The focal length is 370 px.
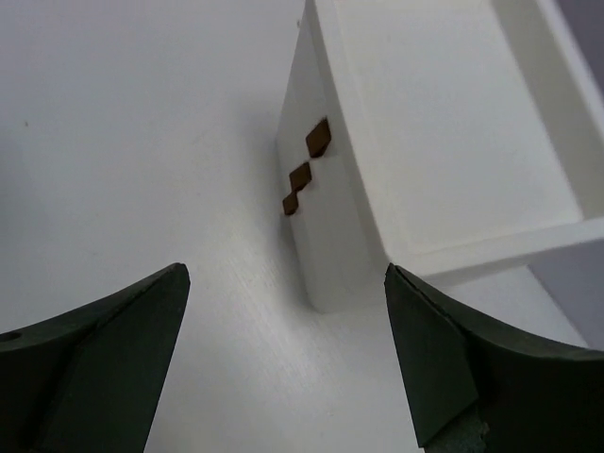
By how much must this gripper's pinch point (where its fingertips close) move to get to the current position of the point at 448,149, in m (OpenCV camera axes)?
(0.120, -0.081, 0.137)

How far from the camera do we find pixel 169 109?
519 mm

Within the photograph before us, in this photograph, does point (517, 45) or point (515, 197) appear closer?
point (515, 197)

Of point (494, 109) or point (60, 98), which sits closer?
point (494, 109)

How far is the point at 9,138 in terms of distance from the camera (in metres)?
0.47

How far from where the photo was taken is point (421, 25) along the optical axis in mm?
323

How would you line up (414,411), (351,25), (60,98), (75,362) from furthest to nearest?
(60,98)
(351,25)
(414,411)
(75,362)

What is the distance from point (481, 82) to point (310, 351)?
1.119 ft

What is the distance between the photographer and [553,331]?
526 millimetres

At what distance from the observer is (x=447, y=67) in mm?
313

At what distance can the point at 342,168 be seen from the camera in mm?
286

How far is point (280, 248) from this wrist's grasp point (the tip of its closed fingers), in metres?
0.34

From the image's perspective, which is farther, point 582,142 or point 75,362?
point 582,142

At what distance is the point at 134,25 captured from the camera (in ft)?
1.81

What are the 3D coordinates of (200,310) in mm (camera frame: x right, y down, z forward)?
(-123, 94, 445)

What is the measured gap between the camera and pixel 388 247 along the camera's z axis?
238 mm

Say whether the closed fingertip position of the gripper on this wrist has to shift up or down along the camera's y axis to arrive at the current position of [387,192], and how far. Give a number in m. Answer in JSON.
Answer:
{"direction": "up", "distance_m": 0.045}

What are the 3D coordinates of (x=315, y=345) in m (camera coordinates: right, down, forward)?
(0.017, 0.141, 0.457)

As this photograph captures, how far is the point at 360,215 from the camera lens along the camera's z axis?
26.5cm

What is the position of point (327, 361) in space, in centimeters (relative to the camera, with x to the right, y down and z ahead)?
(3.1, 16.0, 45.4)

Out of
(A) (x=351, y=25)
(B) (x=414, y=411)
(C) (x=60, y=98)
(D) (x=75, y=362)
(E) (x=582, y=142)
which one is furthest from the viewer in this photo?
(C) (x=60, y=98)

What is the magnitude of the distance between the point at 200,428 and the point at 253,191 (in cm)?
29.5

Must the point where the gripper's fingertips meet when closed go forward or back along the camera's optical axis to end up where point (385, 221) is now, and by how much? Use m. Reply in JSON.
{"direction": "forward", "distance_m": 0.098}

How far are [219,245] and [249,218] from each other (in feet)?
0.18

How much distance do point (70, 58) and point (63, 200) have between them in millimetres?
218

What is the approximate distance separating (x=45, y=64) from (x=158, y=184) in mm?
238

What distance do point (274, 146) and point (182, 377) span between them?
12.78 inches
